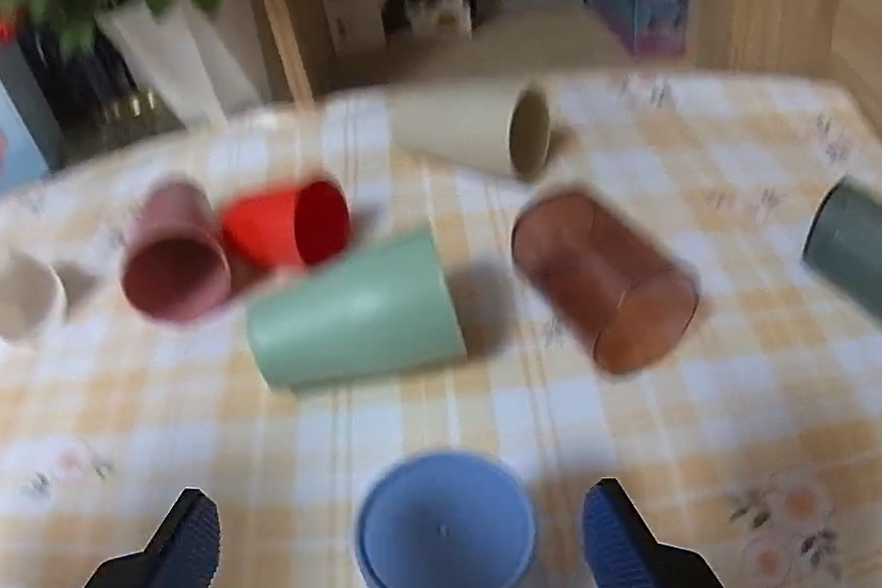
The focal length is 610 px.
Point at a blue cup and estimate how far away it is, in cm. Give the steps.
Pixel: (445, 527)
Endpoints: (366, 585), (538, 560)
Size in the image = √((538 - 366)² + (585 - 560)²) = 174 px
True size ≈ 4.7 cm
Distance from the camera = focal length × true size / size in the image = 610 × 4.7 / 174 = 16.5 cm
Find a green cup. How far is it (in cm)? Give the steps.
Pixel: (374, 312)
Endpoints: (252, 350), (449, 290)
Size in the image = √((449 - 252)² + (350 - 290)²) = 206 px
True size ≈ 10.3 cm
Distance from the camera = focal length × true size / size in the image = 610 × 10.3 / 206 = 30.5 cm
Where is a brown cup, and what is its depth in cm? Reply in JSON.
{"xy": [600, 273], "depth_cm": 27.9}
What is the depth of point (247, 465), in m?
0.313
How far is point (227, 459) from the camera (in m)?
0.317
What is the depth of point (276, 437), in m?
0.322
